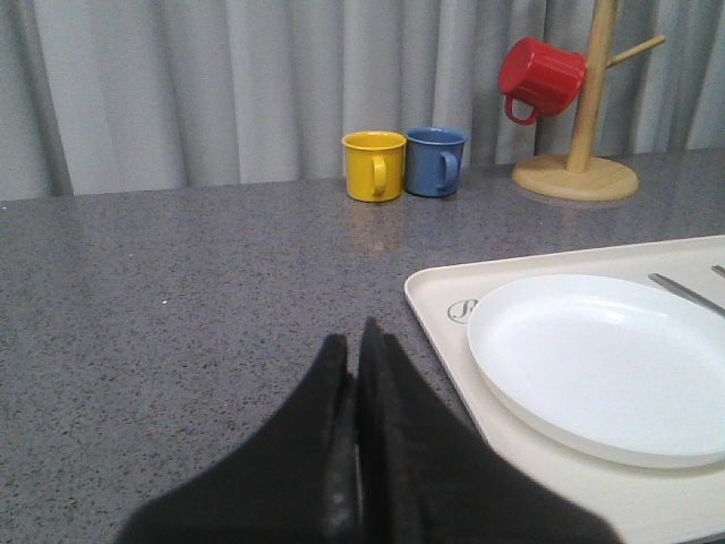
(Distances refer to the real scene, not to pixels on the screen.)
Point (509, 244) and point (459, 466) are 0.504 m apart.
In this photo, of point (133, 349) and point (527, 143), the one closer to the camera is point (133, 349).
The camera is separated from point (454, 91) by 0.722 m.
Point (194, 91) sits 0.676 m from the camera.
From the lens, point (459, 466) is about 0.070 m away.
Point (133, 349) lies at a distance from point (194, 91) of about 0.382 m.
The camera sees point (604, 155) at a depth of 0.823 m.
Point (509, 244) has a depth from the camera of 0.555 m.
